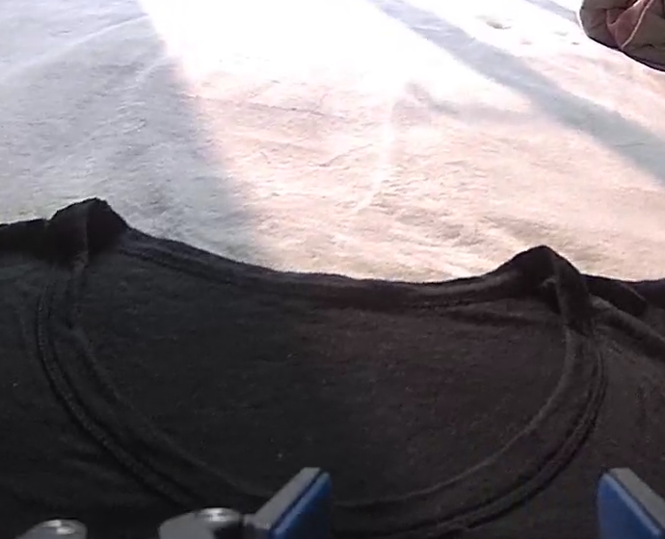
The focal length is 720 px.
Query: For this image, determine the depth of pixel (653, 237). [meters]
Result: 0.342 meters.
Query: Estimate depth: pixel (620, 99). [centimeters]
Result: The depth is 56.5 centimeters.
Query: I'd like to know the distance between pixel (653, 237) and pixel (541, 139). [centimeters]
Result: About 13.0 centimeters.
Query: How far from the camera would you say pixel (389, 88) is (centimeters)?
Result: Roughly 50.6 centimeters.
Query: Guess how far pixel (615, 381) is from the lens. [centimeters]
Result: Its depth is about 23.4 centimeters.
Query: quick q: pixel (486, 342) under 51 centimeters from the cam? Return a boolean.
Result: True
